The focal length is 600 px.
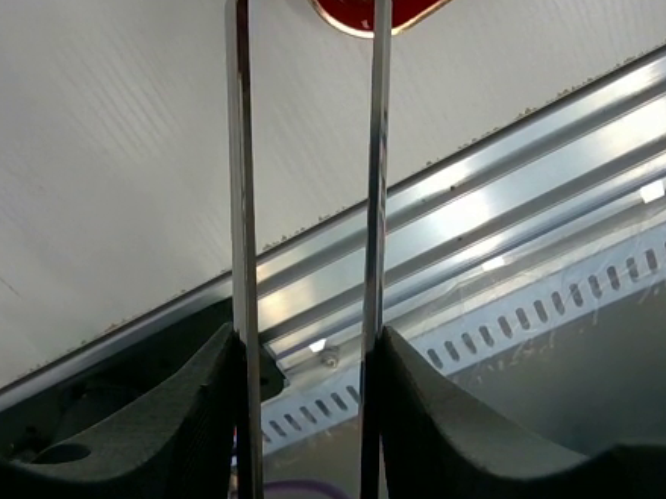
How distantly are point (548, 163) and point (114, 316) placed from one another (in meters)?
0.243

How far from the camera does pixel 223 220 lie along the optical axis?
0.301 metres

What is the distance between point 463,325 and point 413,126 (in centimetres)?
12.6

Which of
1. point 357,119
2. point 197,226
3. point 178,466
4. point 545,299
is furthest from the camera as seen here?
point 545,299

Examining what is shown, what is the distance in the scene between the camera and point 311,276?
0.323 metres

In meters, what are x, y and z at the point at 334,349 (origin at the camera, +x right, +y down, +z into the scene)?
(0.001, 0.058, 0.346)

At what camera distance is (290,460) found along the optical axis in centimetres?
39.3

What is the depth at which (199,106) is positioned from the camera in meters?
0.271

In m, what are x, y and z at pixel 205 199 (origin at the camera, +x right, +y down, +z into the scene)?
(-0.063, -0.025, 0.295)

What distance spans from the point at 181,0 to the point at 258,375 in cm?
20.5

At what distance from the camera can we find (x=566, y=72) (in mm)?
277

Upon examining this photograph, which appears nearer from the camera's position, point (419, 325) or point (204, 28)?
point (204, 28)

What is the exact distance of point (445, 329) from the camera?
347 millimetres

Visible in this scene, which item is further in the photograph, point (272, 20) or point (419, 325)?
point (419, 325)

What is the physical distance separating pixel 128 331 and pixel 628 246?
281 millimetres

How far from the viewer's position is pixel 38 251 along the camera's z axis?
0.302 m

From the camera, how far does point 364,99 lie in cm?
27.6

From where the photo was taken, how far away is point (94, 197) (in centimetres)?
29.0

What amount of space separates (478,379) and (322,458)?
0.385ft

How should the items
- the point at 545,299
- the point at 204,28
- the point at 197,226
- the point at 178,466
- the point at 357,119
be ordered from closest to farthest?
the point at 178,466, the point at 204,28, the point at 357,119, the point at 197,226, the point at 545,299

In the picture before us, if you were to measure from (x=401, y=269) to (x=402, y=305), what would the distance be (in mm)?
24

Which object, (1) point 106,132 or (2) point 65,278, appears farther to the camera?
(2) point 65,278

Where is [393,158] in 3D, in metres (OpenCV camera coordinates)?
(0.029, -0.044, 0.292)
